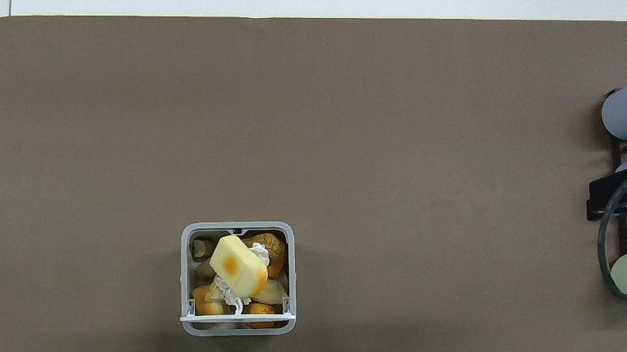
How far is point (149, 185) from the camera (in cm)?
87.3
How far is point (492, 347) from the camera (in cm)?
84.3
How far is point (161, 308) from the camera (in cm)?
85.0
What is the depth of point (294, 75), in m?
0.888
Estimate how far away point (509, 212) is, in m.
0.861
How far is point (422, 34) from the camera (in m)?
0.895
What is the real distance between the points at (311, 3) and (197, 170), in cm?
33.0
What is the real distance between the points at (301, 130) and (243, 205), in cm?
15.0
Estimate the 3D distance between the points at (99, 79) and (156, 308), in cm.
37.4
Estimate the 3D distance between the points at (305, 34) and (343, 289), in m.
0.408
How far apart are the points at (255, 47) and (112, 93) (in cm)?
23.6
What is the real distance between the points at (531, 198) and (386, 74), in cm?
29.6
